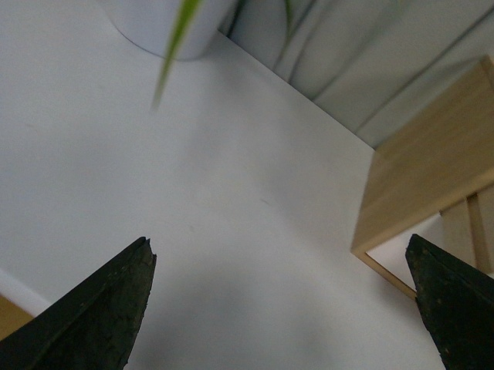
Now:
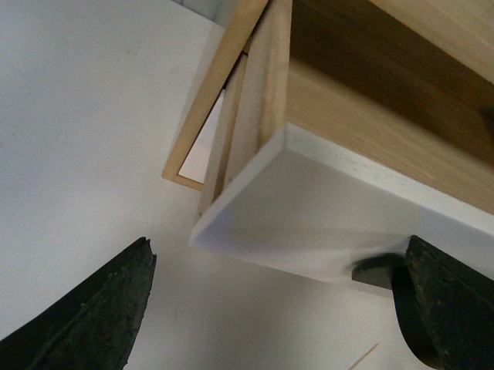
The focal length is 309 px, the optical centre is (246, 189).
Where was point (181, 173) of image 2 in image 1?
[370, 253]
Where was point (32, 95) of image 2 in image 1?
[281, 178]
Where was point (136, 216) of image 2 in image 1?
[338, 275]
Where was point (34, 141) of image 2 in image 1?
[283, 207]
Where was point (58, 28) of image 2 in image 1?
[291, 139]
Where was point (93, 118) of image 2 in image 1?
[311, 201]
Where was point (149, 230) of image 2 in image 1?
[346, 288]
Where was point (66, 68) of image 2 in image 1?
[297, 165]
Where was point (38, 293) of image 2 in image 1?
[290, 306]
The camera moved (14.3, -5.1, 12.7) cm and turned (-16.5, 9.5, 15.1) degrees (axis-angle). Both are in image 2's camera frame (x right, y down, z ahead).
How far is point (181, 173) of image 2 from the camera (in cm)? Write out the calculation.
Same point in image 1: (370, 253)
Lens distortion: small
With the camera's turn undone = (370, 253) rotated by (16.5, -9.5, -15.1) degrees = (314, 137)
Shift in x = 314 - 181 = 133 px
Pixels from centre = 314 - 246 = 68 px
Depth = (focal length * move right - pixels from centre * move ahead) / shift = (309 * 14.3 - 68 * 12.7) / 133 = (4418.7 - 863.6) / 133 = 3555.1 / 133 = 26.7 cm
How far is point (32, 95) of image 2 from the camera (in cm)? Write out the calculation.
Same point in image 1: (281, 178)
Lens distortion: small
With the camera's turn undone = (281, 178) rotated by (16.5, -9.5, -15.1) degrees = (214, 84)
Shift in x = 214 - 32 = 182 px
Pixels from centre = 214 - 246 = -32 px
Depth = (focal length * move right - pixels from centre * move ahead) / shift = (309 * 14.3 - (-32) * 12.7) / 182 = (4418.7 - (-406.4)) / 182 = 4825.1 / 182 = 26.5 cm
